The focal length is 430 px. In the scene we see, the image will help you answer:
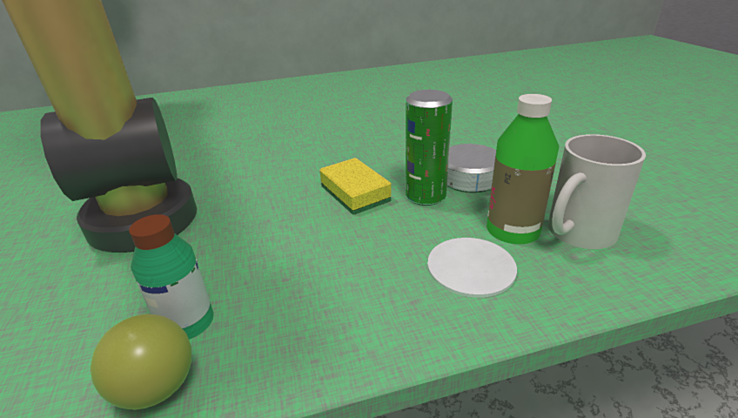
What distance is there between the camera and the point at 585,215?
1.457 ft

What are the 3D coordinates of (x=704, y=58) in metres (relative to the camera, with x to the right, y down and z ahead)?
(0.808, -0.362, 1.044)

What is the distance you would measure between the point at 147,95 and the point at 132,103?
0.607m

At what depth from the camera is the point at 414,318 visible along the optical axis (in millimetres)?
391

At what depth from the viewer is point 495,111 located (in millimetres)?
809

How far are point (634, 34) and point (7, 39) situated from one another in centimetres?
155.6

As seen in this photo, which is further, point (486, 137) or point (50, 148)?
point (486, 137)

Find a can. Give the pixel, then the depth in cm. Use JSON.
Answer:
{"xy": [471, 167], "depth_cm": 55.3}

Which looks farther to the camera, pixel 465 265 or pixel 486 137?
pixel 486 137

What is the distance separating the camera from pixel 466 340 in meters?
0.367

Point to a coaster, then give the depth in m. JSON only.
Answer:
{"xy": [472, 267], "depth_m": 0.439}

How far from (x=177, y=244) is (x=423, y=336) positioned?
0.717 ft

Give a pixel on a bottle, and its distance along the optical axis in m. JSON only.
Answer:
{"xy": [523, 173], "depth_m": 0.428}

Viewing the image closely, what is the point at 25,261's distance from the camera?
19.09 inches

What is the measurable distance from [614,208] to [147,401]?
0.443m

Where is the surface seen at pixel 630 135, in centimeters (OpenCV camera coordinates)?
(42.0, -11.8, 69.7)

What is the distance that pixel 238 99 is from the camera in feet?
3.060

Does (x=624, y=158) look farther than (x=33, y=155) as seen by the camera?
No

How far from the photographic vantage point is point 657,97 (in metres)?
0.834

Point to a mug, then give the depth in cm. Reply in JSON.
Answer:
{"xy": [594, 190], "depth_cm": 42.7}

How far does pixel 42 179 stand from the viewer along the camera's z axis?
0.653 metres
